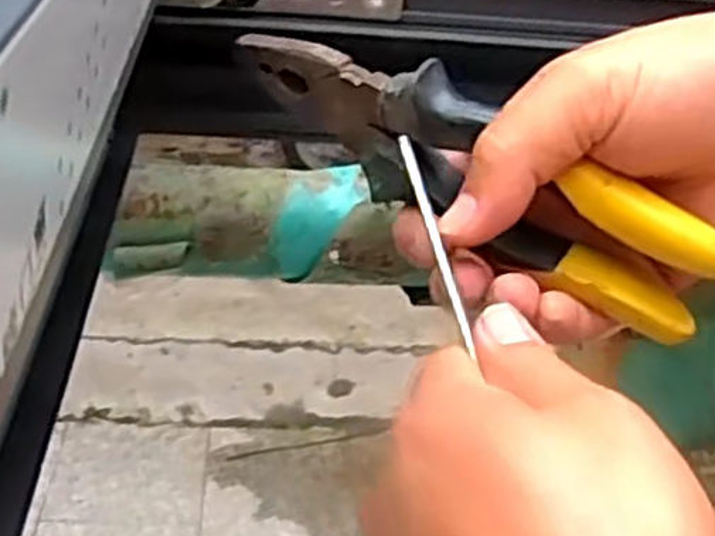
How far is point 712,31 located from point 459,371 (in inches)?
5.66

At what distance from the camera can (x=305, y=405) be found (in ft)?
6.89

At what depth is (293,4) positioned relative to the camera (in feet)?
1.42

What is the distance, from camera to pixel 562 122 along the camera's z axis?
1.006ft

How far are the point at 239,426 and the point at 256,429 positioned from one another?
0.04 meters

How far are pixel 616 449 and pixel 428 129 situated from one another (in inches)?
5.77

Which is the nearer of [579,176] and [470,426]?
[470,426]

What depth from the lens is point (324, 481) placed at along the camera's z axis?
1917mm

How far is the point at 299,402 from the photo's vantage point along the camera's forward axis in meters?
2.10

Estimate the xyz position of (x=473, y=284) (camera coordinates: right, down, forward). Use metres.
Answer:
(0.040, 0.006, 0.327)

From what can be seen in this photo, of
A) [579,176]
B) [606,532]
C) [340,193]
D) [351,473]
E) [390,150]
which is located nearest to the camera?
[606,532]

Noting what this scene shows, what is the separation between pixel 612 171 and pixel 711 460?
0.23 m

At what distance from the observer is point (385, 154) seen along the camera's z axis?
1.186ft

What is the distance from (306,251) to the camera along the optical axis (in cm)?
41.9

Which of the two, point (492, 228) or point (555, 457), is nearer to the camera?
point (555, 457)

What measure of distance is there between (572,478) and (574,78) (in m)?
0.14

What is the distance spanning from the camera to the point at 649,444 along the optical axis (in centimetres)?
23.9

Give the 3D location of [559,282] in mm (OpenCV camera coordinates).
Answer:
(73, 5, 345)

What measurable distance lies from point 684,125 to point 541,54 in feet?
0.49

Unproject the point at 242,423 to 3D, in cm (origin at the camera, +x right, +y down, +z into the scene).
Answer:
(-24.9, 33.8, 205.5)

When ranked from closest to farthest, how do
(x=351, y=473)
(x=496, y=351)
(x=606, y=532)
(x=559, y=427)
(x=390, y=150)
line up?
(x=606, y=532), (x=559, y=427), (x=496, y=351), (x=390, y=150), (x=351, y=473)

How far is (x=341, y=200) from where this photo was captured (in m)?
0.42

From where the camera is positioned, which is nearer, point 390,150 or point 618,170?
point 618,170
